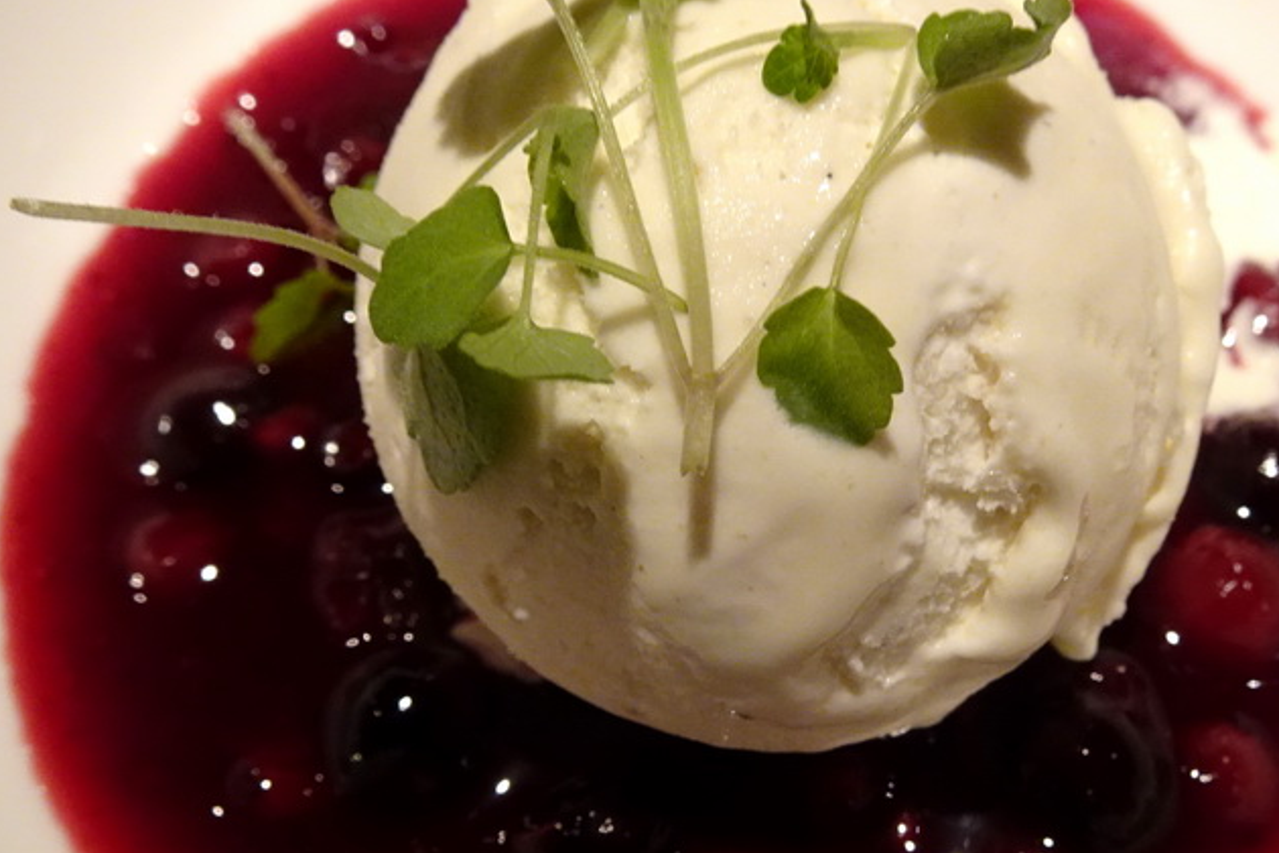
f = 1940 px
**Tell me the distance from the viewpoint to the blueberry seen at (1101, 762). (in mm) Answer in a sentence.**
Along the camera's viewing axis, the blueberry seen at (1101, 762) is 140 mm out.

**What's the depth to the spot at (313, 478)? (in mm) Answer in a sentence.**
The spot at (313, 478) has a depth from the camera of 158 mm.

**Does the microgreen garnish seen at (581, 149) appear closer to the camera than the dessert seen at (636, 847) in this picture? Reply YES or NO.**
YES

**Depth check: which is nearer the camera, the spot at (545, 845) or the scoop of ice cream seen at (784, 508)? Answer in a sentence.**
Between the spot at (545, 845) and the scoop of ice cream seen at (784, 508), the one more in the foreground is the scoop of ice cream seen at (784, 508).

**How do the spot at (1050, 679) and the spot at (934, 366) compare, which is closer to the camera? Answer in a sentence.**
Of the spot at (1050, 679) and the spot at (934, 366), nearest the camera position is the spot at (934, 366).

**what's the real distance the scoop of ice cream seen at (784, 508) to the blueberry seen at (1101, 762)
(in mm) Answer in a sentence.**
The distance of the scoop of ice cream seen at (784, 508) from the blueberry seen at (1101, 762) is about 40 mm.

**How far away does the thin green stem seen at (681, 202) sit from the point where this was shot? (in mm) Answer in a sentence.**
The estimated depth of the thin green stem seen at (681, 202) from the camera is 111 mm.

